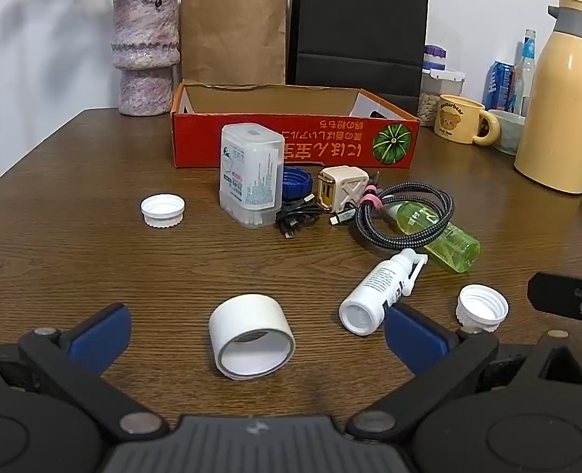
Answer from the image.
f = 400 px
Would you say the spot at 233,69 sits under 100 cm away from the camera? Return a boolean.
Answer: True
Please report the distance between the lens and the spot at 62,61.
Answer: 70.1 cm
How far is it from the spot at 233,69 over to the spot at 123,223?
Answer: 47.0 cm
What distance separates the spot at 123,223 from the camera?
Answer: 35.1 cm
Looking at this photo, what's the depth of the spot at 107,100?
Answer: 76.4 cm
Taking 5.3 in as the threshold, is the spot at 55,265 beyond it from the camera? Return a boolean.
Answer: True
